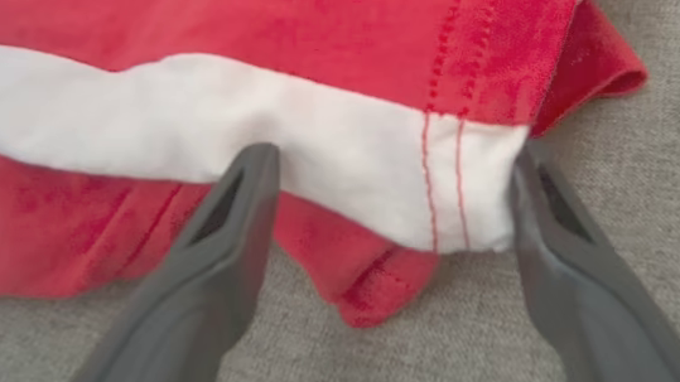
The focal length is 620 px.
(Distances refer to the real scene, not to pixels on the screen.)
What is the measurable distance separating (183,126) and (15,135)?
0.053 meters

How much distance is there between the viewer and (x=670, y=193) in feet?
0.397

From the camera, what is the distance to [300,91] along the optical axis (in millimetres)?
109

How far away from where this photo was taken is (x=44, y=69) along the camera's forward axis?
14.9cm

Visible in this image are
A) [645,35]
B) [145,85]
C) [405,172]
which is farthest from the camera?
[645,35]

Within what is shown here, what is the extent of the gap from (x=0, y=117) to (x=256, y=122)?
0.075 metres

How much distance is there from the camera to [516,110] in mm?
97

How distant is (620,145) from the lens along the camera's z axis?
0.437 feet

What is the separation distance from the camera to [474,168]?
97 mm

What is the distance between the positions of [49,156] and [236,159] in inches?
2.39

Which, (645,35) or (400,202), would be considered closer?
(400,202)

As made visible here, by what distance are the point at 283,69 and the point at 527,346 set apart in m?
0.069

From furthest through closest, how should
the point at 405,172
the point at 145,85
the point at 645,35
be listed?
1. the point at 645,35
2. the point at 145,85
3. the point at 405,172

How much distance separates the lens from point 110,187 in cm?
15.3

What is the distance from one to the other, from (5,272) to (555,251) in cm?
14.2

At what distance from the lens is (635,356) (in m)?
0.067

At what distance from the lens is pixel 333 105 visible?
106mm

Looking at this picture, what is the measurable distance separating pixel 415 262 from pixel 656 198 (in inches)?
2.07

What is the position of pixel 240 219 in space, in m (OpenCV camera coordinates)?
(-0.014, 0.004, 0.093)

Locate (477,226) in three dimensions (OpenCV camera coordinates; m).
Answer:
(0.023, 0.006, 0.100)

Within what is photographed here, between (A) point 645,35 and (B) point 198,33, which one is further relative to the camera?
(A) point 645,35

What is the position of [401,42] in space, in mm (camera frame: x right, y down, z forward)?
(11, -26, 104)

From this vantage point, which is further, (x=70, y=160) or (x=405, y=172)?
(x=70, y=160)
